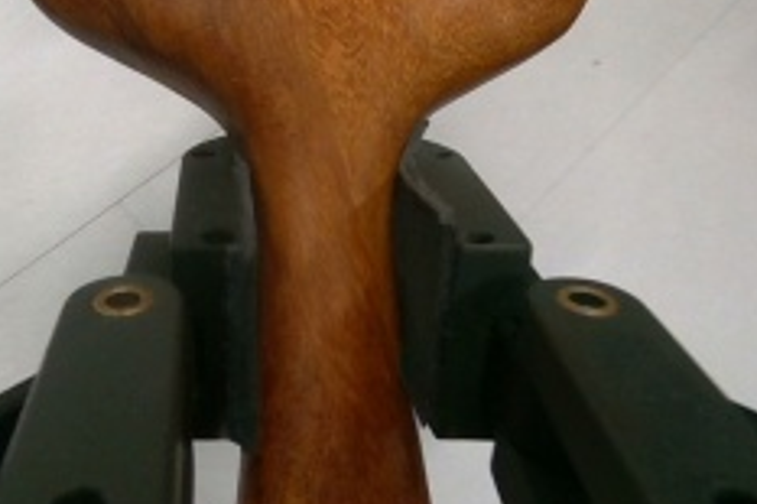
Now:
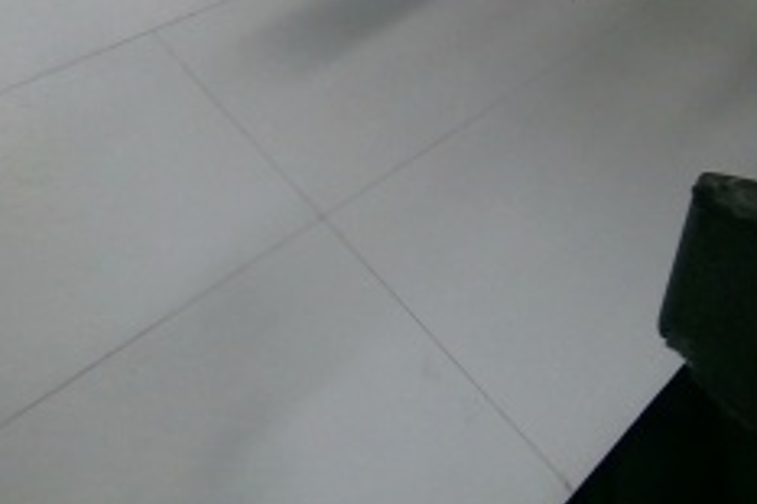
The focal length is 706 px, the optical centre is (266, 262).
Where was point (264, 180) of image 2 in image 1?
hidden
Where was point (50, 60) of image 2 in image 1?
[9, 264]
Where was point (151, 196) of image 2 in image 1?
hidden
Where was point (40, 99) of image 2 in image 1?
[3, 319]
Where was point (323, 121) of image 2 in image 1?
hidden
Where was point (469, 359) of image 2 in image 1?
out of view
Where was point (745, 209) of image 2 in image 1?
on the gripper
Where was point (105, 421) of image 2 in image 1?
out of view
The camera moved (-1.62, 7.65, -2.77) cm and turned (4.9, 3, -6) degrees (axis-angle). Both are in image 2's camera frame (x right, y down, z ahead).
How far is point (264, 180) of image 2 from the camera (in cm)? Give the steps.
Same point in image 1: hidden, so can't triangulate
Depth ≈ 22.5 cm
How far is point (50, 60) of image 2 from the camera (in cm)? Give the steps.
Same point in image 1: (9, 264)
Lens distortion: small
Corrected for the turn = (9, 264) rotated by (-4.9, -3, 6) degrees = (-36, 296)
Parallax in y = 296 - 60 = 236 px
Pixels from centre = 296 - 262 = 34 px
Depth = (focal length × move down - pixels from centre × move ahead) / parallax = (706 × 7.65 - 34 × (-2.77)) / 236 = (5400.9 - (-94.18)) / 236 = 5495.08 / 236 = 23.3 cm
